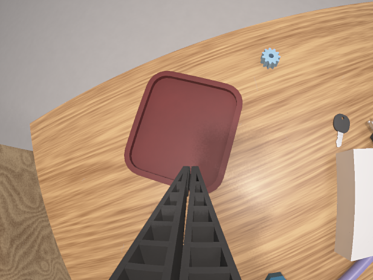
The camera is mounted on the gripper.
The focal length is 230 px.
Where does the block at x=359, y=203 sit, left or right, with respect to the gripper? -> right
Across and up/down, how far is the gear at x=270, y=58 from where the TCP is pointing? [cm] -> 9.1 centimeters to the right / 7.2 centimeters up
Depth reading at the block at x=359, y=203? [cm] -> about 19.9 centimeters
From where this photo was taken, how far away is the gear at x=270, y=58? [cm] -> about 26.4 centimeters
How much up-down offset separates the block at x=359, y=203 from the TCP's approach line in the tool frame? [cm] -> 6.2 centimeters down
